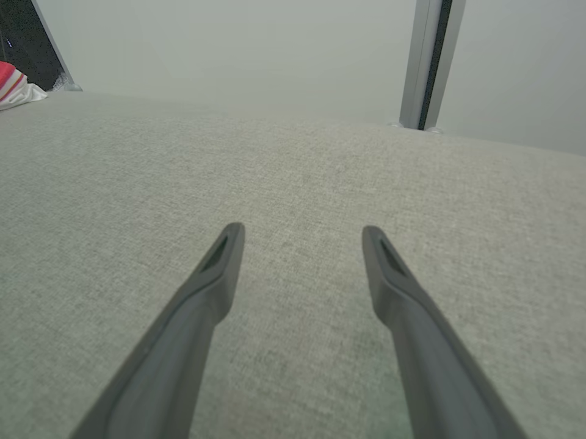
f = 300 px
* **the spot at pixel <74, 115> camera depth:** 33.0 centimeters
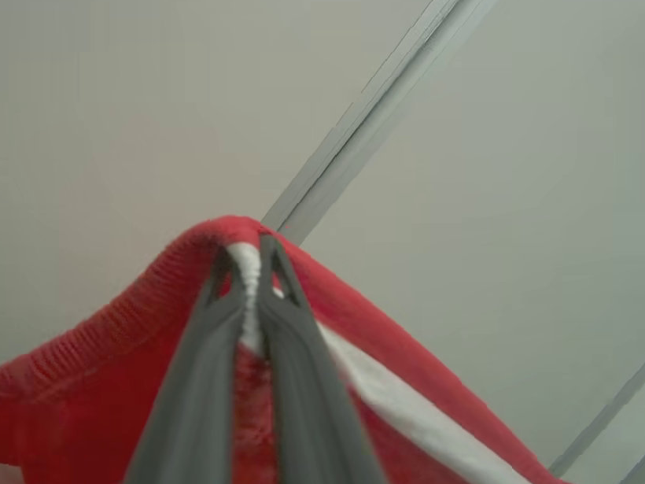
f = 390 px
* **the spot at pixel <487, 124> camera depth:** 57.1 centimeters
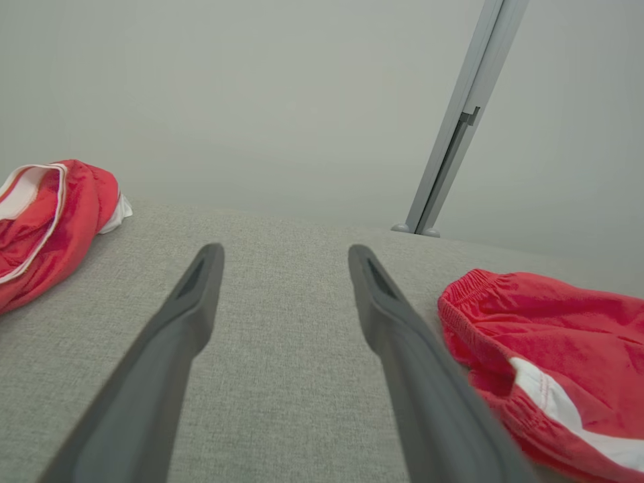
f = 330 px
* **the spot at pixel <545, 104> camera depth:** 61.7 centimeters
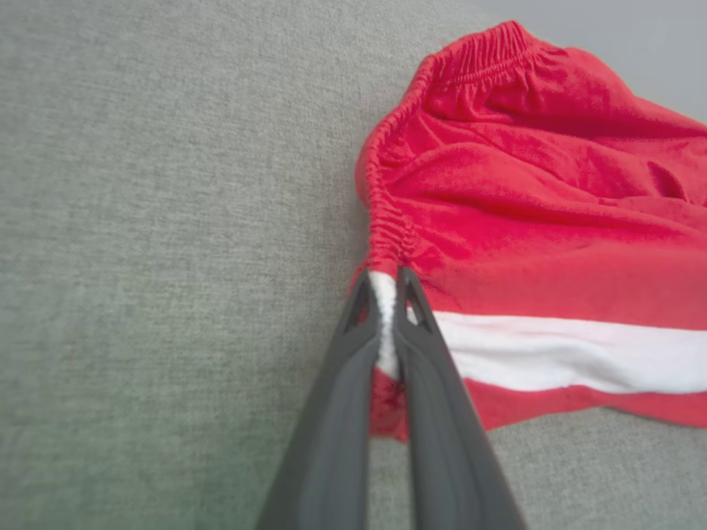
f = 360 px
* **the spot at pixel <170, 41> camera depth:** 13.9 centimeters
